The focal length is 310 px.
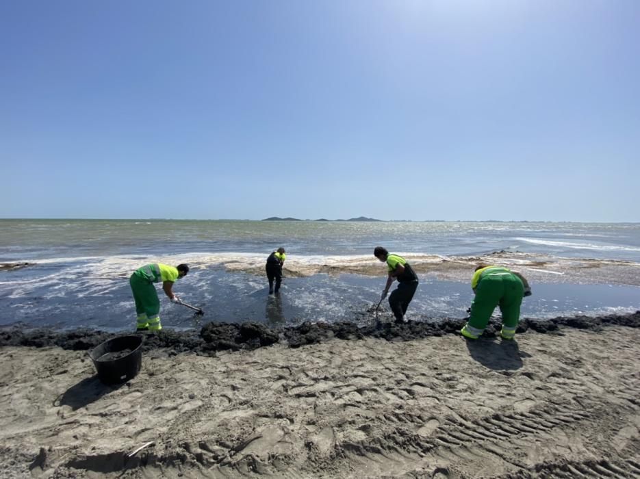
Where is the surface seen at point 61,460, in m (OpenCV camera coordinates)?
(-2.38, 2.04, 2.85)

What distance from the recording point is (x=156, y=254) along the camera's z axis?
61.9 ft

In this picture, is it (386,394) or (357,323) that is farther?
(357,323)

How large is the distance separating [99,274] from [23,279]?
2.39 m

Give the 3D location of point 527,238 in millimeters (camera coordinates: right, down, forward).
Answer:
(28175, -139, 42062)

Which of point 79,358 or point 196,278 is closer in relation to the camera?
point 79,358

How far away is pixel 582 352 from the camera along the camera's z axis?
17.6ft

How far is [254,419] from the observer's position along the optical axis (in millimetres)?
3412

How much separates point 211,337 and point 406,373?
3.54 meters

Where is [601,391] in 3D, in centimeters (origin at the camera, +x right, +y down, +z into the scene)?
(371, 201, 408)

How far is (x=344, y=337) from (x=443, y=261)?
41.2 ft

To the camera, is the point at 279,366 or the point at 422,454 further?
the point at 279,366

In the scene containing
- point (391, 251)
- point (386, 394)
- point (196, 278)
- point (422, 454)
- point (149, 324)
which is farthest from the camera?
point (391, 251)

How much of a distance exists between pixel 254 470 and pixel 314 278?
9.59m

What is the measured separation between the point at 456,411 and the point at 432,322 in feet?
11.1

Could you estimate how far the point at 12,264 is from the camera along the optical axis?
14.4 metres

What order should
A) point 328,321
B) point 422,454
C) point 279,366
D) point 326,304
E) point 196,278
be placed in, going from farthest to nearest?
point 196,278, point 326,304, point 328,321, point 279,366, point 422,454

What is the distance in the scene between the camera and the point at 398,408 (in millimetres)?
3617

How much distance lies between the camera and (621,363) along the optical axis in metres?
4.96

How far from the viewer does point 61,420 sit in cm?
344

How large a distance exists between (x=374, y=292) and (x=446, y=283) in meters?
3.31

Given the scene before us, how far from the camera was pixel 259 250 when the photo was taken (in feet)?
73.2

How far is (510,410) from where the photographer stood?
3.63 m
